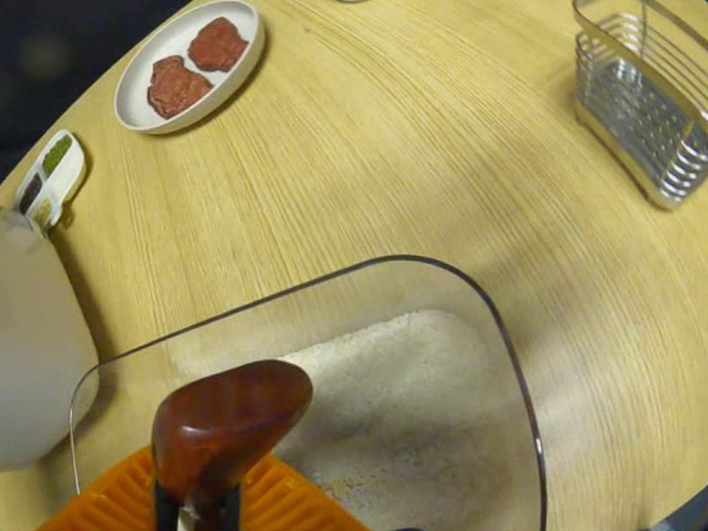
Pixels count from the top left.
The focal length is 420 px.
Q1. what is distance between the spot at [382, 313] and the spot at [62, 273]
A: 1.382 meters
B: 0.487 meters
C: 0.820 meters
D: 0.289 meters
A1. D

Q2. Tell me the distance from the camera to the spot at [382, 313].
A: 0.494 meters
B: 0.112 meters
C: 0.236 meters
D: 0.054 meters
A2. C

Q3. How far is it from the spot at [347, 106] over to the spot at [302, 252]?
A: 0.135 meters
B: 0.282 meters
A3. A

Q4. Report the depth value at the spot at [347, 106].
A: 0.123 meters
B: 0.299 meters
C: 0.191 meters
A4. B

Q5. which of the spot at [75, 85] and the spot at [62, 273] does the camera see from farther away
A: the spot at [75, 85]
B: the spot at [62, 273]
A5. A

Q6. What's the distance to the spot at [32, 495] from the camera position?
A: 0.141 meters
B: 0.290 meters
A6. B

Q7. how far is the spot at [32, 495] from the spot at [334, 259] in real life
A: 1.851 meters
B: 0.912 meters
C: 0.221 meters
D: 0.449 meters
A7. D

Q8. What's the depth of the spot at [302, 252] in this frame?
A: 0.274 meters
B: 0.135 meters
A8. A

